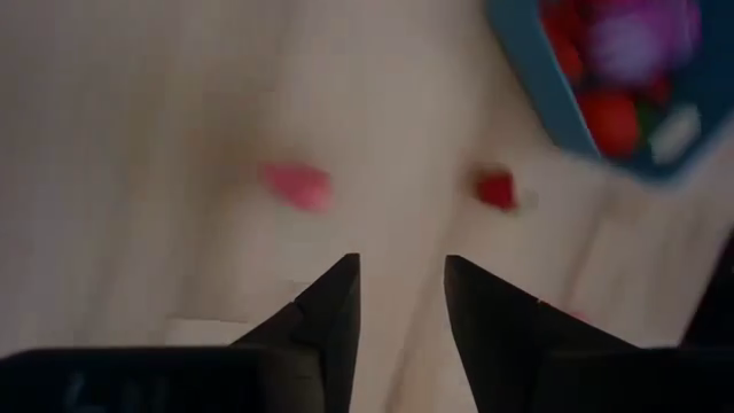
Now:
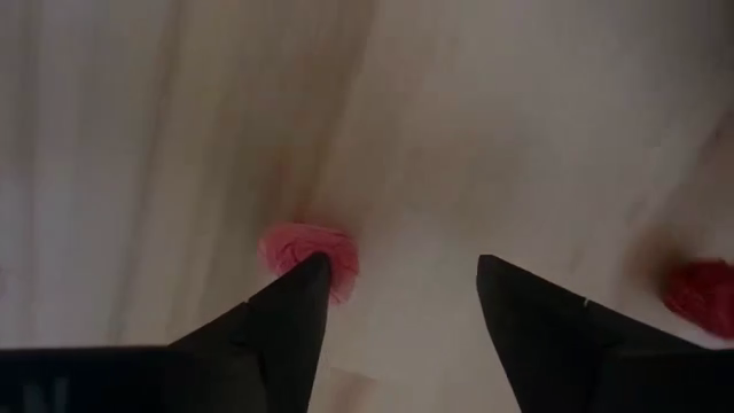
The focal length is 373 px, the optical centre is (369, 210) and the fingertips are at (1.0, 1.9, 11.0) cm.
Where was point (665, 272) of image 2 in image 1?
[475, 179]
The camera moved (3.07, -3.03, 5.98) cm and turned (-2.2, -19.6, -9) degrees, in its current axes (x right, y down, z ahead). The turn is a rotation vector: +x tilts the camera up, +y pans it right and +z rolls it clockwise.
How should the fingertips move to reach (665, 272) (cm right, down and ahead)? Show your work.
Match in image 1: (475, 179)
Lens distortion: small
With the camera's turn undone = (475, 179) rotated by (2.2, 19.6, 9) degrees = (641, 189)
Shift in y = 189 − 272 = -83 px
Pixels from centre = 189 − 210 = -21 px
Depth = (focal length × move down − pixels from centre × move ahead) ÷ shift = (373 × (-3.03) − (-21) × 5.98) ÷ (-83) = (-1130.19 − (-125.58)) ÷ (-83) = -1004.61 ÷ (-83) = 12.1 cm
Right of the camera ≈ 9.8 cm
Down from the camera ≈ 2.0 cm
From the fingertips = (right, down, depth) − fingertips = (9.8, 2.0, 12.1) − (1.0, 1.9, 11.0) = (8.8, 0.1, 1.1) cm
Between the fingers? no
